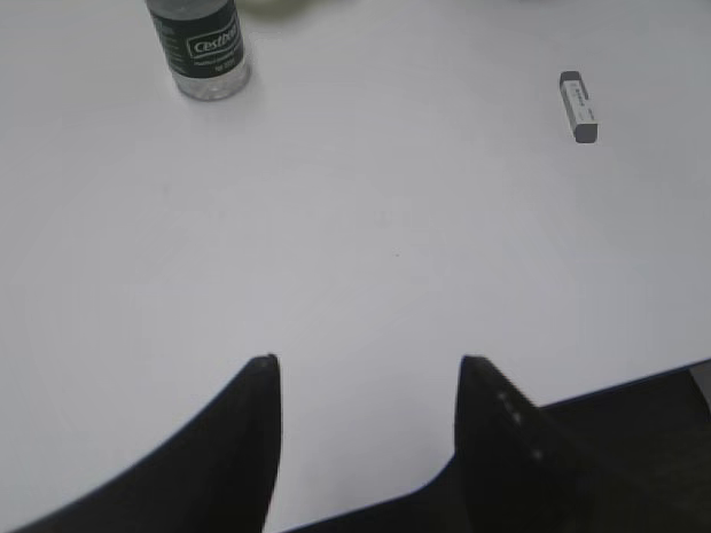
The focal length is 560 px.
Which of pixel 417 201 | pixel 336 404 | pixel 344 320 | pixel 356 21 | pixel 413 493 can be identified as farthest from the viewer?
pixel 356 21

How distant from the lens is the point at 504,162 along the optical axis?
41.5 centimetres

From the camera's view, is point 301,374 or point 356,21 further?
point 356,21

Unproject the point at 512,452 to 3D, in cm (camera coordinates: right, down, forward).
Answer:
(2.3, 2.7, 8.4)

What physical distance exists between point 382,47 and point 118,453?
0.36 metres

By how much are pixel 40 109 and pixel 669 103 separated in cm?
48.7

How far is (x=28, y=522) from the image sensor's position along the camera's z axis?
0.30 meters

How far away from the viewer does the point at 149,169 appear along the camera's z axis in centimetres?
40.4

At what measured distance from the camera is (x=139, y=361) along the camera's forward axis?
0.34 m

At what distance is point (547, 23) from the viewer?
0.49 metres

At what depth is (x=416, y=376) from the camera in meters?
0.34

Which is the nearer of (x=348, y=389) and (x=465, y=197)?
(x=348, y=389)

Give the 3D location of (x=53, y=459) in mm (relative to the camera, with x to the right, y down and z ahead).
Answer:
(-164, 104, 313)

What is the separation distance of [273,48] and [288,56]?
16 millimetres

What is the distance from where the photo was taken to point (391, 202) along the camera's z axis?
396mm

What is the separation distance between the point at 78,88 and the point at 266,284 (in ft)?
0.75

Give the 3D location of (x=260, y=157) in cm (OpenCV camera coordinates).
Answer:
(-6.9, -8.0, 41.1)

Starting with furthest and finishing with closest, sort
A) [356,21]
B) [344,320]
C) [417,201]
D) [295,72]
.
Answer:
[356,21], [295,72], [417,201], [344,320]

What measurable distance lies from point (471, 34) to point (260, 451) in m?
0.46

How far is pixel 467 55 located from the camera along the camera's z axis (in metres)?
0.47

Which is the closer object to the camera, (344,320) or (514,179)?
(344,320)

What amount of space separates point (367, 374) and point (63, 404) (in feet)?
0.57

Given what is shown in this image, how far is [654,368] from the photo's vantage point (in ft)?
1.14
